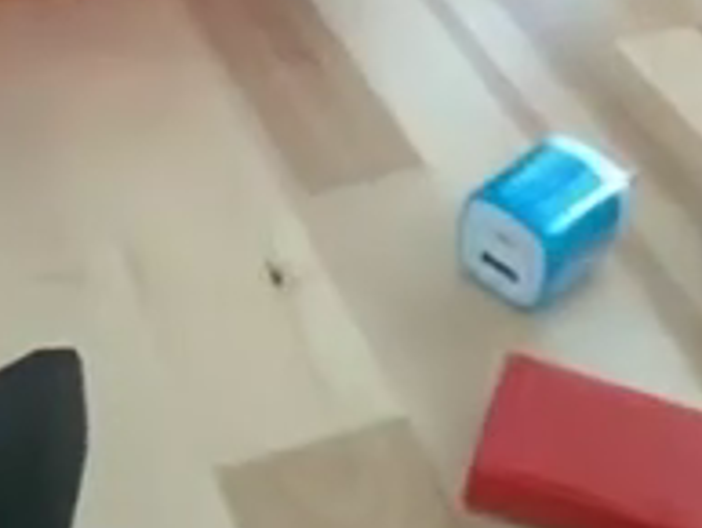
depth check: the light-blue plug adapter at (547, 216) vs the spot at pixel (27, 482), which is farther
the light-blue plug adapter at (547, 216)
Judging by depth only, is the spot at pixel (656, 92) nearer to the viewer than the spot at pixel (60, 271)? Return a boolean.
false
need distance the spot at pixel (656, 92) to the light-blue plug adapter at (547, 216)
about 10.8 cm
What's the distance to the spot at pixel (234, 515) from the camera position?
about 25.4 cm
Give an estimate of the distance between the spot at pixel (132, 424) and the spot at pixel (216, 180).
about 8.2 cm
depth of the spot at pixel (216, 180)
about 32.4 cm
Quick one: depth of the spot at pixel (132, 424)?
about 26.7 cm
Estimate how far the spot at pixel (27, 482) lies from the spot at pixel (234, 515) in the physical scene.
about 16.5 cm
